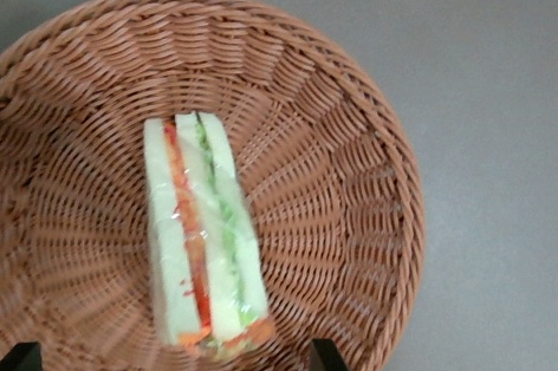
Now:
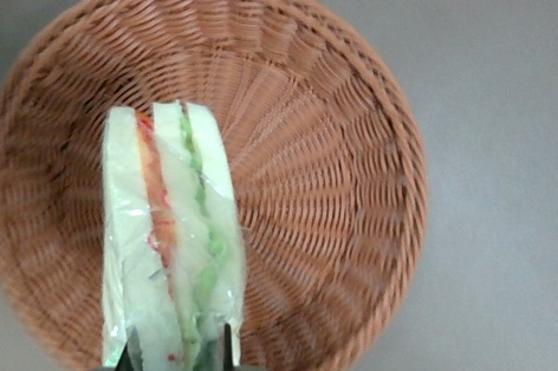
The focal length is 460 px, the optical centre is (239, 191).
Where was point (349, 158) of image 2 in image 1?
[338, 184]
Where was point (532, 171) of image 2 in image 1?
[519, 189]
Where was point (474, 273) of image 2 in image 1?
[466, 295]
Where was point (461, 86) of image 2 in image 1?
[447, 105]
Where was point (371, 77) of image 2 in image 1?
[363, 100]
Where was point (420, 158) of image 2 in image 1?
[415, 183]
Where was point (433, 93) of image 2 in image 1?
[419, 113]
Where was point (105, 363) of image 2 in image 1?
moved
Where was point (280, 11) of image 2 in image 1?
[265, 32]
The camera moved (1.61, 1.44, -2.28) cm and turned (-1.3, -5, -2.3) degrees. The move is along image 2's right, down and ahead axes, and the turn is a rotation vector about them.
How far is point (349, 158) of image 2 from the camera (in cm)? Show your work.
In image 1: (338, 184)
Lens distortion: small
Without the rotation = (338, 184) rotated by (1.3, 5, 2.3) degrees = (381, 178)
Shift in x = 381 - 349 = 32 px
Pixels from centre = 381 - 239 = 142 px
Depth = (focal length · move right - pixels from centre · move ahead) / shift = (460 · 1.61 - 142 · (-2.28)) / 32 = (740.6 - (-323.76)) / 32 = 1064.36 / 32 = 33.3 cm
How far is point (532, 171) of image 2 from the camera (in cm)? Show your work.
In image 1: (519, 189)
Lens distortion: small
Without the rotation = (519, 189) rotated by (1.3, 5, 2.3) degrees = (577, 191)
Shift in x = 577 - 532 = 45 px
Pixels from centre = 577 - 239 = 338 px
Depth = (focal length · move right - pixels from centre · move ahead) / shift = (460 · 1.61 - 338 · (-2.28)) / 45 = (740.6 - (-770.64)) / 45 = 1511.24 / 45 = 33.6 cm
